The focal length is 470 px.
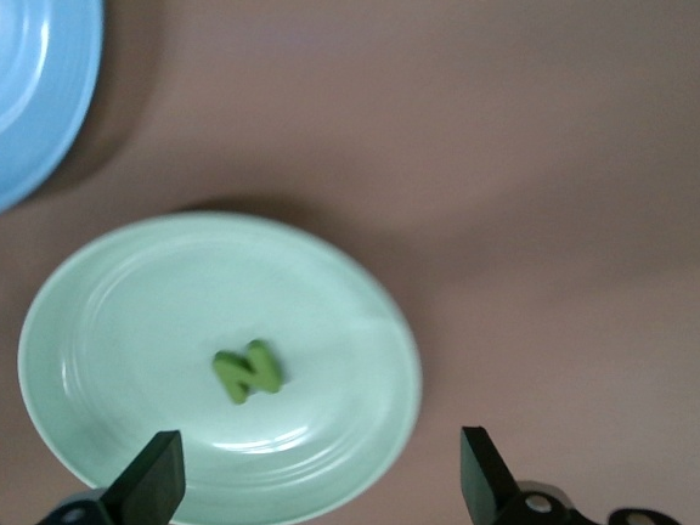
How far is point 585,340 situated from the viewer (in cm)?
25.0

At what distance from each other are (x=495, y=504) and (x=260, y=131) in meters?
0.16

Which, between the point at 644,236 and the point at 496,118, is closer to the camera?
the point at 496,118

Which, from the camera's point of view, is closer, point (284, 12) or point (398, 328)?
point (284, 12)

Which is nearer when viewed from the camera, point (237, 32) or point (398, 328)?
point (237, 32)

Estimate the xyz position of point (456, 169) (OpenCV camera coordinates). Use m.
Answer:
(0.048, -0.042, 0.211)

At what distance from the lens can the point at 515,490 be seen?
11.2 cm

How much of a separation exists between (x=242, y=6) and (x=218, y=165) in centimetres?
6.4

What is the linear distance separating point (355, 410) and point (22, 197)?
0.18 m

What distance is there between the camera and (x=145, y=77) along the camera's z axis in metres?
0.19

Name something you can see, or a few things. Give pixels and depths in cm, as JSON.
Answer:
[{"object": "green plate", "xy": [109, 323], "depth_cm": 22.8}, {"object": "green letter", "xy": [247, 371], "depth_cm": 23.1}]

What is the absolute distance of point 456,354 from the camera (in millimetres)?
250

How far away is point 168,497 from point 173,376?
117mm

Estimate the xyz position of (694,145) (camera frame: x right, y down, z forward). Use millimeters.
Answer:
(156, -53, 209)

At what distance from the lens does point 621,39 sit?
191 mm

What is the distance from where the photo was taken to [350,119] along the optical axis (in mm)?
201

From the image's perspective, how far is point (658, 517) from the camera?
0.312 feet

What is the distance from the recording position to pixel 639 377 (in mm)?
260
